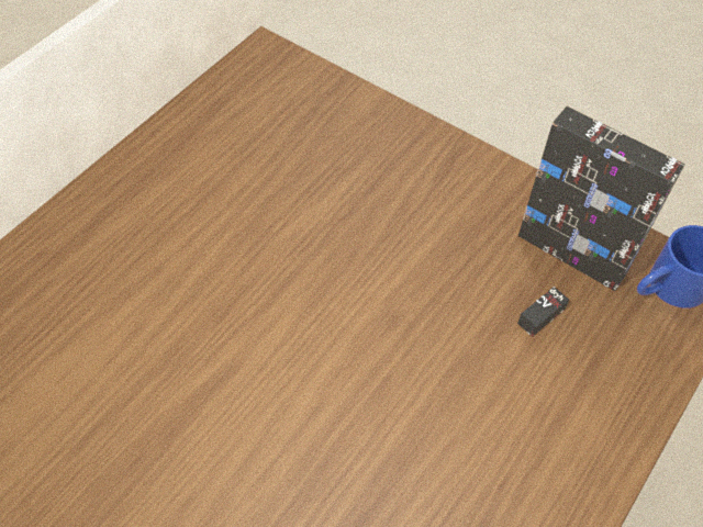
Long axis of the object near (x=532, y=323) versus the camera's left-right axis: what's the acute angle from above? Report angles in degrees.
about 41 deg
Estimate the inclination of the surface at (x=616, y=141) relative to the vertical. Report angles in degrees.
about 90 deg
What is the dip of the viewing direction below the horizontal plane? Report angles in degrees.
about 56 deg
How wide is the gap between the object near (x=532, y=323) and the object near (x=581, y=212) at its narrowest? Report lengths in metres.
about 0.06 m
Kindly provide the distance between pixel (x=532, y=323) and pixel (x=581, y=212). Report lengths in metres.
about 0.15 m
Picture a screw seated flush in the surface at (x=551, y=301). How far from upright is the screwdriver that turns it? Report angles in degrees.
about 0 deg
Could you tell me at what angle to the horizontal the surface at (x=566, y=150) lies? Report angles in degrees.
about 90 deg
